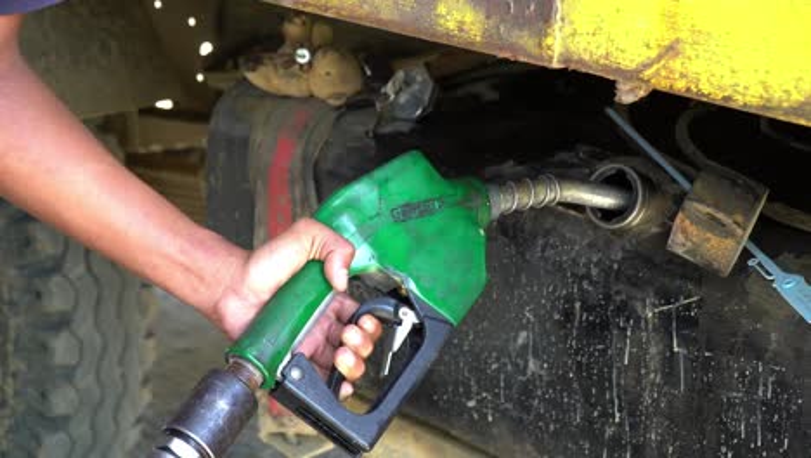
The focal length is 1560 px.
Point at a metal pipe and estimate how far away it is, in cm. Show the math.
Position in the image: (555, 195)
Edges: (489, 195), (633, 195)
Size in pixels = 633 − 489 = 144 px
Real size ≈ 11.0 cm
Depth = focal length × real size / size in pixels = 1560 × 11.0 / 144 = 119.2 cm
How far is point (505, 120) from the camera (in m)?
1.45
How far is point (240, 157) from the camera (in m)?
1.50
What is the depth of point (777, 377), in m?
1.12
